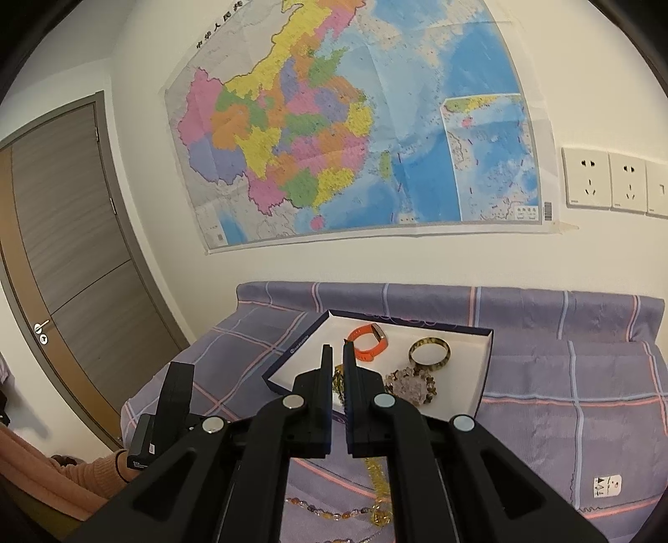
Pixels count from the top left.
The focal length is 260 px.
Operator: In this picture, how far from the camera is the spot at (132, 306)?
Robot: around 1152 mm
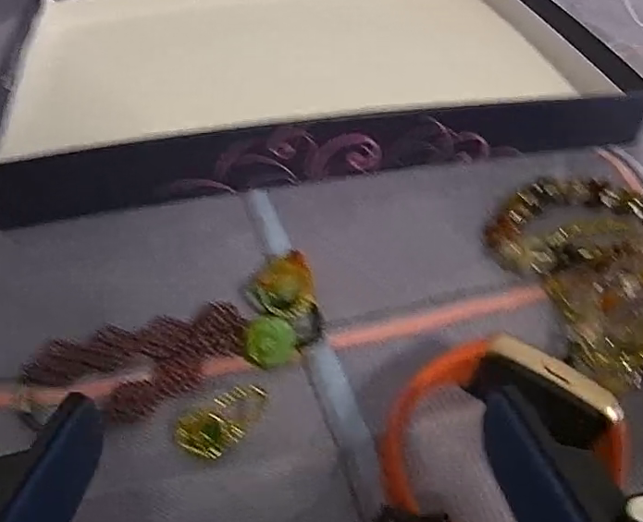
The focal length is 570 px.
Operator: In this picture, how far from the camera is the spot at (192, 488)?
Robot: around 136 mm
